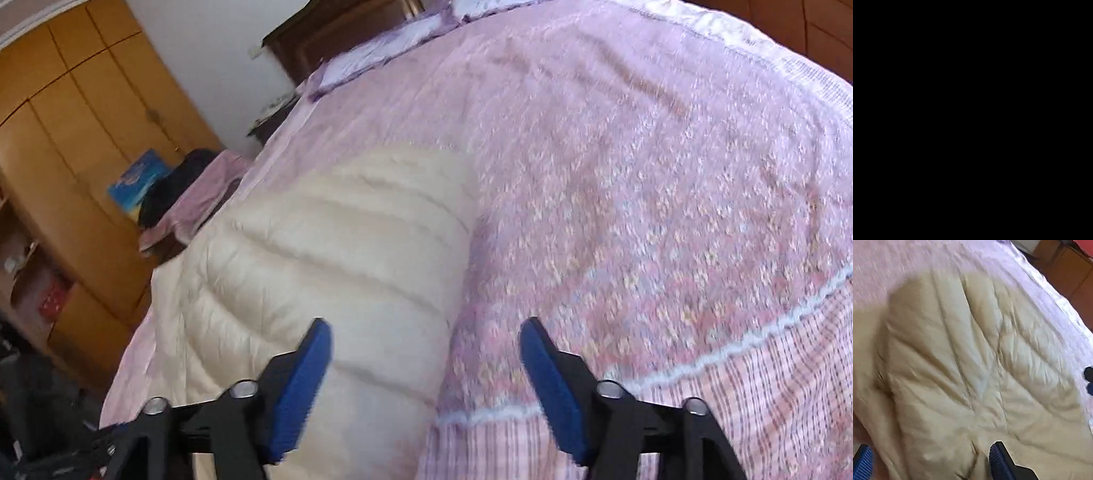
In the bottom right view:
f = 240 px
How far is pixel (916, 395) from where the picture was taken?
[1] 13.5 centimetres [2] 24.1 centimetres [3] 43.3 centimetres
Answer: [1]
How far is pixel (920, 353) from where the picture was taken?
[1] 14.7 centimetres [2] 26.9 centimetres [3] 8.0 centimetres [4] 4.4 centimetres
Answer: [1]
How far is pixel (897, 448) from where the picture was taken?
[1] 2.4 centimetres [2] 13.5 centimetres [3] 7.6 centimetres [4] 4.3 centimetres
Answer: [2]
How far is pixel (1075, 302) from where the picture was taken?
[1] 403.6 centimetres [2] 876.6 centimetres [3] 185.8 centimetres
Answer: [3]
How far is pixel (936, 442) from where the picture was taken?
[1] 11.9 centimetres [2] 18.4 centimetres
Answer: [1]
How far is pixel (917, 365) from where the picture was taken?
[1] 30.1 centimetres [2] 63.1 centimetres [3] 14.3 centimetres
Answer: [3]
